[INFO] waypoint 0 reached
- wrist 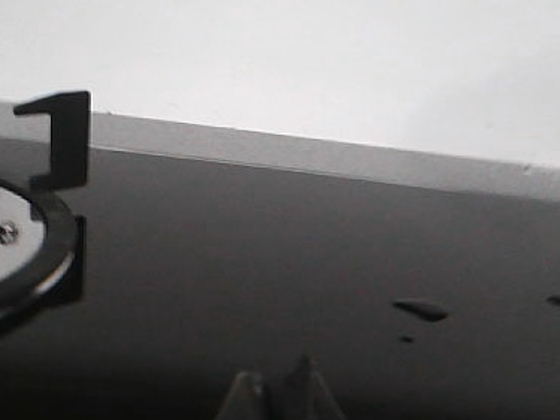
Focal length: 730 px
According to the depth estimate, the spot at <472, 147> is 0.56 metres from the camera.
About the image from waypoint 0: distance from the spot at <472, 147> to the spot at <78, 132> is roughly 0.32 metres
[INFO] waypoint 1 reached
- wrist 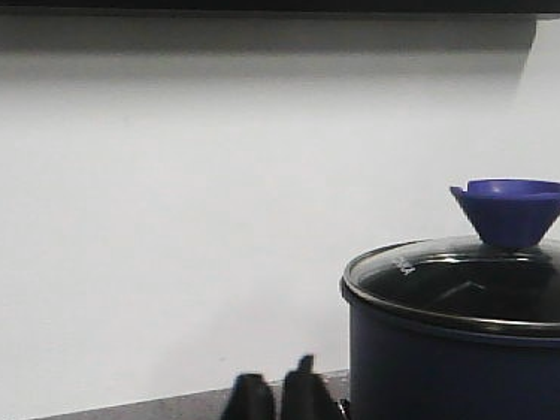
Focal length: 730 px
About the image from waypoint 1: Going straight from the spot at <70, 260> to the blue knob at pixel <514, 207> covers 0.34 metres.
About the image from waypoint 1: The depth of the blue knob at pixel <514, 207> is 0.35 metres.
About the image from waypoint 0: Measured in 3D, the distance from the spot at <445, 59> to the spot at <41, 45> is 0.29 metres.
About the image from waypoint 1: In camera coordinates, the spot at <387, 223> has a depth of 0.64 metres.
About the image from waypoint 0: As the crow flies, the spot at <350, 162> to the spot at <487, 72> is 0.12 metres.
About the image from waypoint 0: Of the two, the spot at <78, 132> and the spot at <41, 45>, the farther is the spot at <41, 45>.
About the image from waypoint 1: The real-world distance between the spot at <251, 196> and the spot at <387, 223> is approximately 0.13 metres.
